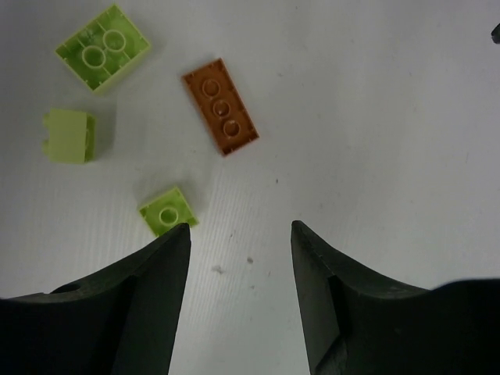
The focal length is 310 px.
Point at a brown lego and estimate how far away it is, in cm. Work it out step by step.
Position in the image: (211, 86)
Edges: (201, 67), (241, 147)
Size in the image = √((241 - 201)² + (147 - 67)²) = 89 px
Physical size ≈ 6.5 cm
Distance = focal length · physical size / size in the image = 310 · 6.5 / 89 = 22.6 cm
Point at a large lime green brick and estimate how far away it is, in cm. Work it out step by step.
Position in the image: (110, 46)
Edges: (75, 73), (135, 26)
Size in the image = √((135 - 75)² + (73 - 26)²) = 76 px
Physical size ≈ 4.7 cm
Distance = focal length · physical size / size in the image = 310 · 4.7 / 76 = 19.2 cm
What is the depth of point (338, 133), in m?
0.269
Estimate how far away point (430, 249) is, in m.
0.323
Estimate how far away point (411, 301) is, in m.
0.042
